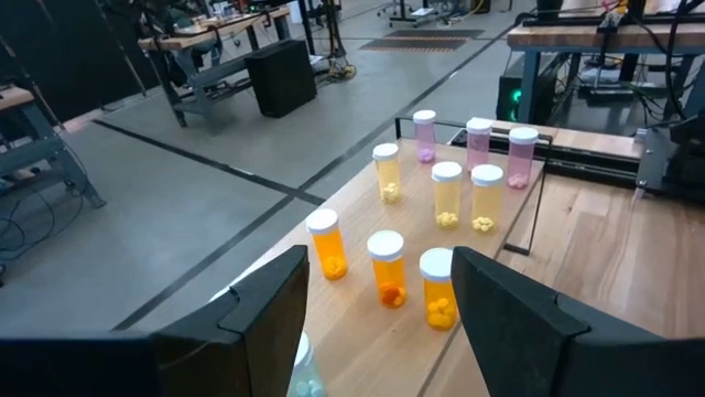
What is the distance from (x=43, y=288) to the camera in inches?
74.14

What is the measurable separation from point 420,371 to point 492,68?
3629 mm

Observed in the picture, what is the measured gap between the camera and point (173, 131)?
338.0 centimetres

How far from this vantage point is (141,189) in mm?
2574

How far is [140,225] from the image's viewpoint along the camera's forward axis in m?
2.201

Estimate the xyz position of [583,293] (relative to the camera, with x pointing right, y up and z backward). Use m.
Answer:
(0.275, -0.111, -0.426)

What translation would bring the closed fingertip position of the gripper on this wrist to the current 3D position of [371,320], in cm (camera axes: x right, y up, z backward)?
(0.3, -7.2, -16.3)

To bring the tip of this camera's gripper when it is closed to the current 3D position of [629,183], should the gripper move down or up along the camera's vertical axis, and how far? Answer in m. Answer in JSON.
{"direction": "up", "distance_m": 0.047}

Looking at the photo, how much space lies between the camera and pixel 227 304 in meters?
0.067

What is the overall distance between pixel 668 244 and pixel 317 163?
2.144 m

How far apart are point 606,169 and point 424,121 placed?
38.5 cm

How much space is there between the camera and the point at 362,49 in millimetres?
4610

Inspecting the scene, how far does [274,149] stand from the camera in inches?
108.29

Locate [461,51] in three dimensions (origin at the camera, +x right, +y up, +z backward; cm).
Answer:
(117.1, 165.1, -391.1)

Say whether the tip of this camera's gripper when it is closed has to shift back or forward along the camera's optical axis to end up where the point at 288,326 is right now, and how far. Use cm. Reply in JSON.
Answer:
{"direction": "back", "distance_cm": 2.8}

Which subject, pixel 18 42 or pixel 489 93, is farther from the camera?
pixel 18 42

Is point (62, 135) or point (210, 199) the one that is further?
point (62, 135)

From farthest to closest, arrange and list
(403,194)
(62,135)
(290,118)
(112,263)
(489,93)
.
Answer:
(62,135), (290,118), (489,93), (112,263), (403,194)

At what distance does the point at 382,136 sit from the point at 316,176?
642 mm

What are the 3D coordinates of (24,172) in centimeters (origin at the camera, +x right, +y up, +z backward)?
(-230.6, 20.0, -246.6)

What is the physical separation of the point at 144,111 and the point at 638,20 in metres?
4.376

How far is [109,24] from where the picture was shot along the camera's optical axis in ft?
12.528

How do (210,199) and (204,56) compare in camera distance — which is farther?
(204,56)

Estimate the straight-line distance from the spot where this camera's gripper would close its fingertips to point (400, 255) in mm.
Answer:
144

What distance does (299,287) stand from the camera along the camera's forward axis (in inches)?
3.54

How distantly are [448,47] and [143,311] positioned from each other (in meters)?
3.929

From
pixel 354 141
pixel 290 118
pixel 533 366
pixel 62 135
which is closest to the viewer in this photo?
pixel 533 366
